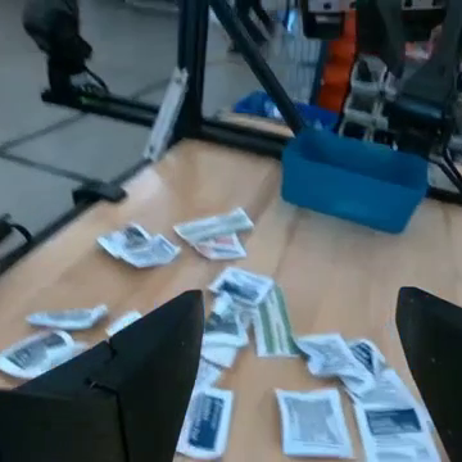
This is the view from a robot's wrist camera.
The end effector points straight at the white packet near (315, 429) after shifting 28 millimeters right and 173 millimeters down.
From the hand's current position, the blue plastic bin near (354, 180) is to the right.
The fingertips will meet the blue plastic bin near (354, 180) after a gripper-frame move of 105 millimeters right, 63 millimeters down and 401 millimeters forward.
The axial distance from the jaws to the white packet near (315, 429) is 125 millimeters.
